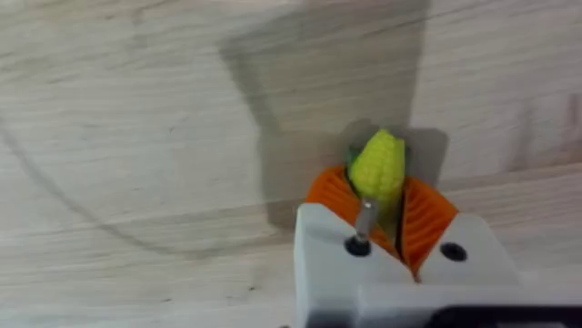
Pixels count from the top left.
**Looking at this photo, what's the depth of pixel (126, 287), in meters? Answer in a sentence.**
In this image, the depth of pixel (126, 287) is roughly 0.245 metres.

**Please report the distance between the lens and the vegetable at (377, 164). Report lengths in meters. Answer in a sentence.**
The z-distance from the camera to the vegetable at (377, 164) is 0.171 metres.

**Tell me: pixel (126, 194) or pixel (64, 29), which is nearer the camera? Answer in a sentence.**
Comparing pixel (126, 194) with pixel (64, 29), the nearer to the camera is pixel (64, 29).

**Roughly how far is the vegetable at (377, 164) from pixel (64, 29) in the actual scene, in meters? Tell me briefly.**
Straight-line distance, the vegetable at (377, 164) to pixel (64, 29): 0.168 metres.

